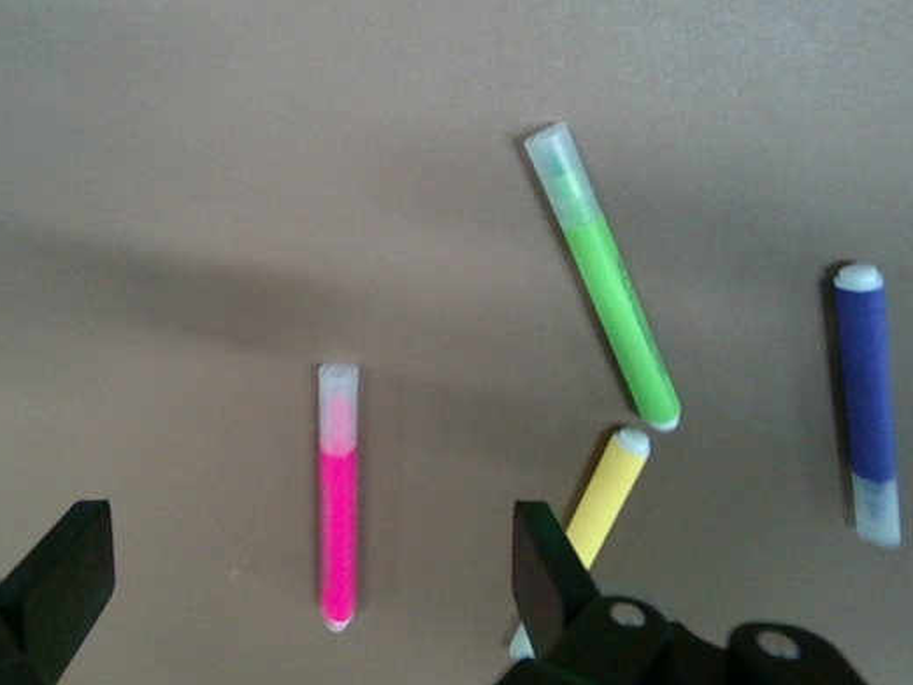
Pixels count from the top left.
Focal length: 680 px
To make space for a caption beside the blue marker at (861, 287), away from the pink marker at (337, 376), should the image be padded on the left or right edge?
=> right
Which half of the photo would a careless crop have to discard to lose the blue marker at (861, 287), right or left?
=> right
